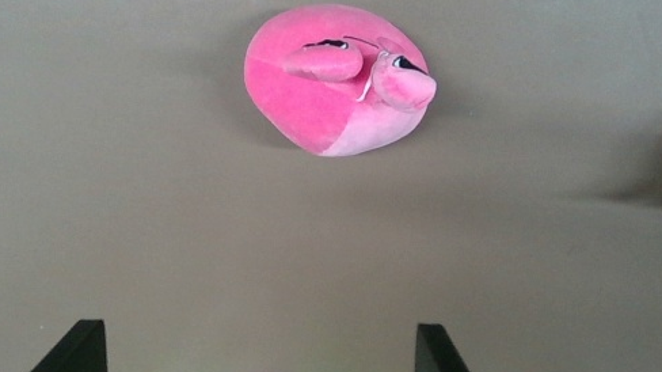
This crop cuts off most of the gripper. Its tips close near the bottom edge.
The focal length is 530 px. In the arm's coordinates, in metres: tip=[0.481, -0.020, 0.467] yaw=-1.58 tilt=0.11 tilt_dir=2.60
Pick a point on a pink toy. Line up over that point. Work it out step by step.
Pink toy: at (337, 78)
Going straight down, the gripper lands at: (307, 140)
Offset right in the picture ≈ 0.030 m
Offset up in the picture ≈ 0.077 m
Picture right, in the arm's axes = (cos(yaw), sin(yaw)) = (cos(-1.58), sin(-1.58)) = (-0.009, -1.000)
Picture up, in the arm's axes = (-sin(yaw), cos(yaw)) = (1.000, -0.009)
Move = offset right * picture right + offset up * picture up = 0.030 * (-0.009, -1.000) + 0.077 * (1.000, -0.009) = (0.077, -0.031) m
Target = tip + move = (0.481, -0.020) + (0.077, -0.031) = (0.558, -0.051) m
Distance to move = sqrt(0.077^2 + (-0.031)^2) = 0.083 m
Lined up before moving (within 0.02 m)? 0.083 >= 0.02, so no
